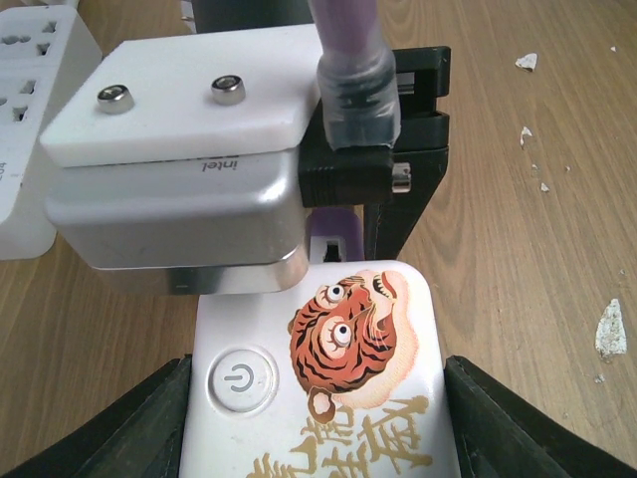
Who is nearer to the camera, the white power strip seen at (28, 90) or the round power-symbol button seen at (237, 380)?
The round power-symbol button is closer to the camera.
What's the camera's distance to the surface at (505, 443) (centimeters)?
6.6 cm.
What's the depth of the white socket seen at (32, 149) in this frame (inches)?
Maybe 7.5 in.
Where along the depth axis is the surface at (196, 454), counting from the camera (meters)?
0.079 m.
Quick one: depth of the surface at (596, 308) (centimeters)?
Its depth is about 18.2 cm.
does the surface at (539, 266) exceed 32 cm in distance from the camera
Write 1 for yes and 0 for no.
0
